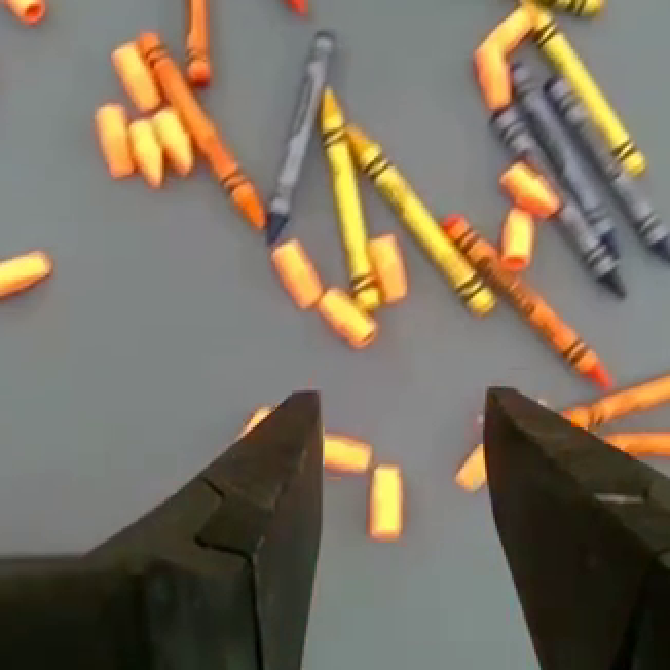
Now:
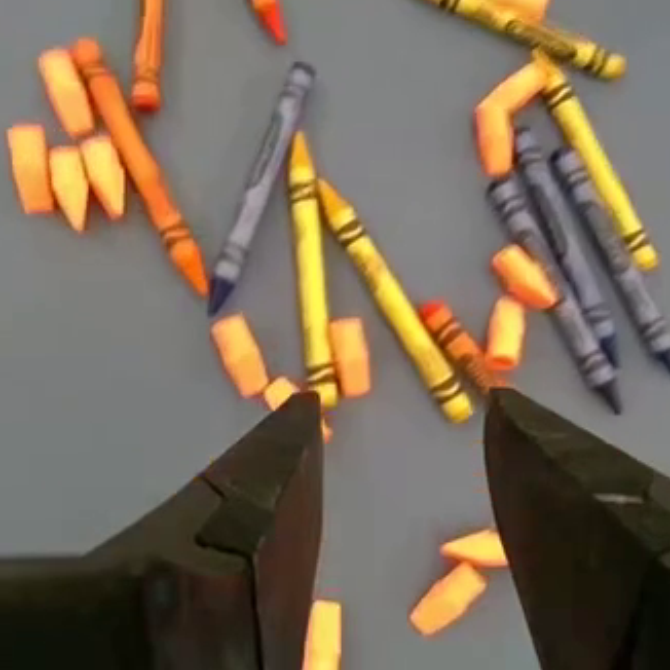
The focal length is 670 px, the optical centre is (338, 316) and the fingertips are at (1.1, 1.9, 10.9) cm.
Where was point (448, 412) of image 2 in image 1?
[473, 306]
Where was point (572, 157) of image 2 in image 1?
[562, 84]
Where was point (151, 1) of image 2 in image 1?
out of view
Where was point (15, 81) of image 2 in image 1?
[94, 71]
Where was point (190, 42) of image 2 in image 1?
[230, 24]
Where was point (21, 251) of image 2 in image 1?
[113, 207]
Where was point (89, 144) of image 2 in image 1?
[159, 116]
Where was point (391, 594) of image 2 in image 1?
[439, 460]
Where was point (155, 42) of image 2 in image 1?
[202, 27]
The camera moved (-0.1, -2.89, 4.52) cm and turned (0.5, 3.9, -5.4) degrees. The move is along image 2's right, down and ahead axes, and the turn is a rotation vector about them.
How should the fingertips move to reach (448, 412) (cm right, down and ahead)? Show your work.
Match in image 1: (473, 306)
Lens distortion: small
Corrected for the turn = (473, 306) rotated by (-0.5, -3.9, 5.4) degrees = (426, 322)
Shift in y = 322 - 412 = -90 px
Pixels from centre = 322 - 316 = 6 px
Depth = (focal length * move down - pixels from centre * move ahead) / shift = (670 * (-2.89) - 6 * 4.52) / (-90) = (-1936.3 - 27.12) / (-90) = -1963.42 / (-90) = 21.8 cm
Right of the camera = (x - centre x) * depth / focal length = (448 - 338) * 21.8 / 670 = 3.6 cm
Down from the camera = (y - centre y) * depth / focal length = (412 - 316) * 21.8 / 670 = 3.1 cm
From the fingertips = (right, down, depth) - fingertips = (3.6, 3.1, 21.8) - (1.1, 1.9, 10.9) = (2.5, 1.2, 10.9) cm
Between the fingers? no
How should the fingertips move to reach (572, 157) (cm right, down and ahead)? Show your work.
Match in image 1: (562, 84)
Lens distortion: small
Corrected for the turn = (562, 84) rotated by (-0.5, -3.9, 5.4) degrees = (532, 115)
Shift in y = 115 - 157 = -42 px
Pixels from centre = 115 - 316 = -201 px
Depth = (focal length * move down - pixels from centre * move ahead) / shift = (670 * (-2.89) - (-201) * 4.52) / (-42) = (-1936.3 - (-908.52)) / (-42) = -1027.78 / (-42) = 24.5 cm
Right of the camera = (x - centre x) * depth / focal length = (572 - 338) * 24.5 / 670 = 8.6 cm
Down from the camera = (y - centre y) * depth / focal length = (157 - 316) * 24.5 / 670 = -5.8 cm
From the fingertips = (right, down, depth) - fingertips = (8.6, -5.8, 24.5) - (1.1, 1.9, 10.9) = (7.5, -7.7, 13.6) cm
Between the fingers? no
